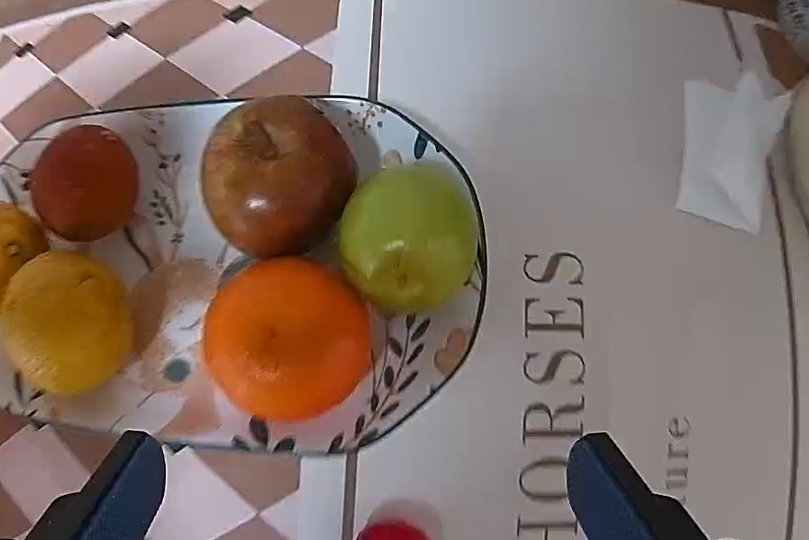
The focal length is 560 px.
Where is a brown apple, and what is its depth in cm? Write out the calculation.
Location: (277, 178)
Opposite edges: (213, 224), (335, 126)
Span in pixels = sqrt((335 - 213)^2 + (224 - 126)^2) = 156 px
Actual span ≈ 6.0 cm
Distance from the camera = focal length * actual span / span in pixels = 560 * 6.0 / 156 = 21.5 cm
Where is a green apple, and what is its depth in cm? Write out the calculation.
Location: (407, 240)
Opposite edges: (408, 163), (408, 314)
Span in pixels = 314 - 163 = 151 px
Actual span ≈ 5.4 cm
Distance from the camera = focal length * actual span / span in pixels = 560 * 5.4 / 151 = 20.0 cm
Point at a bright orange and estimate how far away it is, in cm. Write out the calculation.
Location: (287, 337)
Opposite edges: (226, 280), (345, 400)
Span in pixels = sqrt((345 - 226)^2 + (400 - 280)^2) = 169 px
Actual span ≈ 6.2 cm
Distance from the camera = focal length * actual span / span in pixels = 560 * 6.2 / 169 = 20.5 cm
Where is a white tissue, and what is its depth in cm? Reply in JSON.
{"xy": [723, 164], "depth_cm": 23.2}
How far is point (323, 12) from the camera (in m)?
0.29
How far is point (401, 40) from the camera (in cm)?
28.0
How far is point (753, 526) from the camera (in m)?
0.20
